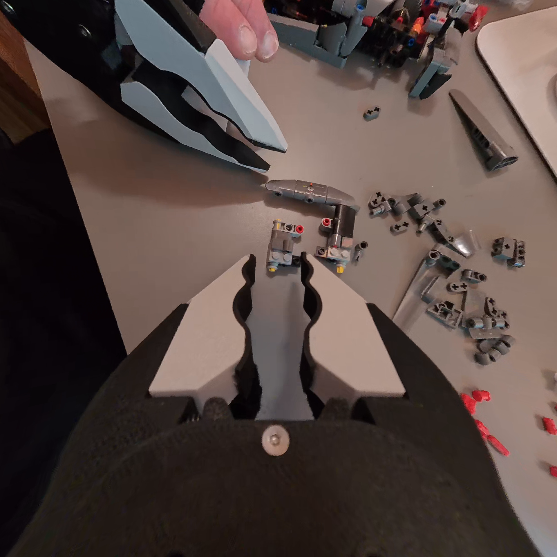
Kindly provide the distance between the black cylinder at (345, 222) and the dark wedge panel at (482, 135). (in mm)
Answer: 162 mm
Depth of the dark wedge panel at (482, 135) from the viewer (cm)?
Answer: Close to 20.8 cm.
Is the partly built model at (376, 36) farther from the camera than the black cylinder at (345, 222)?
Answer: Yes.
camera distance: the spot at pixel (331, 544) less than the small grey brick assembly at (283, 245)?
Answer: Yes.
